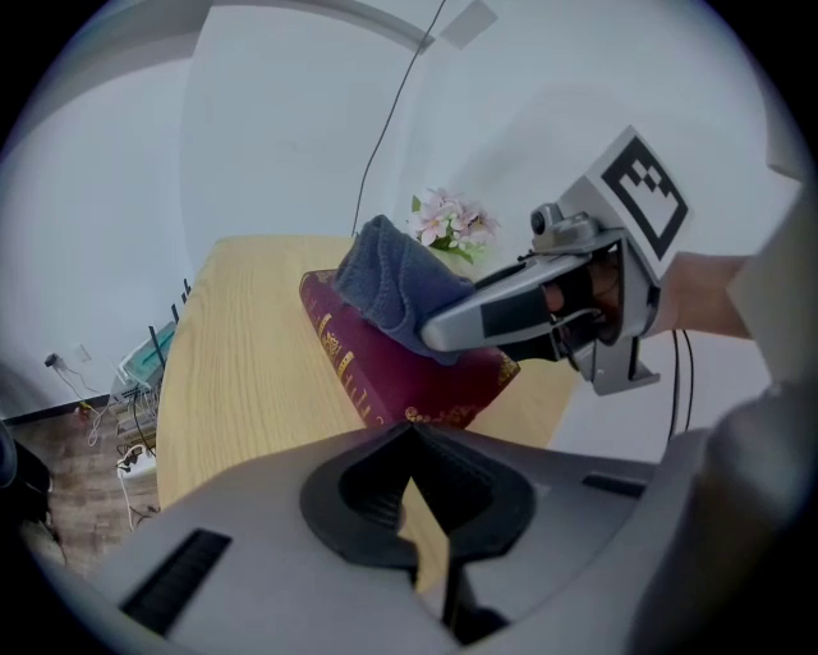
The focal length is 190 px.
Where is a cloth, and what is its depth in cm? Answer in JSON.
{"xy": [387, 276], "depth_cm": 10.2}
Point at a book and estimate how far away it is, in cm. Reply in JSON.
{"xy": [390, 383], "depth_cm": 13.2}
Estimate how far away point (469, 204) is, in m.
0.298
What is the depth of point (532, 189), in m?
0.348
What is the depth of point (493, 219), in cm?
29.8
